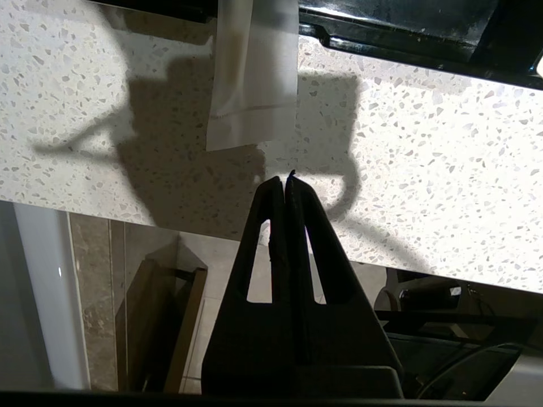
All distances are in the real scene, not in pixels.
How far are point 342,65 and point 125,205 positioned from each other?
0.504 ft

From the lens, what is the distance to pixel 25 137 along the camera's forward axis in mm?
208

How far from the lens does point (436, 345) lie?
32.3 centimetres

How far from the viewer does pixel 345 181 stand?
219mm

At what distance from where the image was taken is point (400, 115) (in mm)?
197

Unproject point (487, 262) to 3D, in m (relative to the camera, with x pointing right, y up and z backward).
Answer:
(0.143, -0.039, -0.247)

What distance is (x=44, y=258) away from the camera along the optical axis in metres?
0.566

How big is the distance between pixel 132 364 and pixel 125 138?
88.3 centimetres

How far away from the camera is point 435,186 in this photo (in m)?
0.219

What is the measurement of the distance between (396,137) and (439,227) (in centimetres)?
7.0

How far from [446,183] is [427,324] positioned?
0.553ft

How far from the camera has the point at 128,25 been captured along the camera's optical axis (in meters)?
0.176

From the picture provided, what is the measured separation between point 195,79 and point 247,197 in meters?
0.075

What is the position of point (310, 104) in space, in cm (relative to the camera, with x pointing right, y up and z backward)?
(2.0, 5.2, -19.5)

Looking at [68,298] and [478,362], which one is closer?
[478,362]

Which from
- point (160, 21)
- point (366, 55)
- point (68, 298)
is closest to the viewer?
point (366, 55)

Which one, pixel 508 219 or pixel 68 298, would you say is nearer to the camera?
pixel 508 219

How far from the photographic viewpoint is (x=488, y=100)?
0.192 meters

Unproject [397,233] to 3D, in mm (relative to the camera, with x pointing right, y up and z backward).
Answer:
(80, -19, -237)

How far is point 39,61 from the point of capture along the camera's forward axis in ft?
0.608

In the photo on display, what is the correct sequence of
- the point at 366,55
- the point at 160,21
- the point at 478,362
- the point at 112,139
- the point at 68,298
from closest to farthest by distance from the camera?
1. the point at 366,55
2. the point at 160,21
3. the point at 112,139
4. the point at 478,362
5. the point at 68,298

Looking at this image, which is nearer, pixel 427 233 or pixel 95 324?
pixel 427 233

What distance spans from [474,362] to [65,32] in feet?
1.280
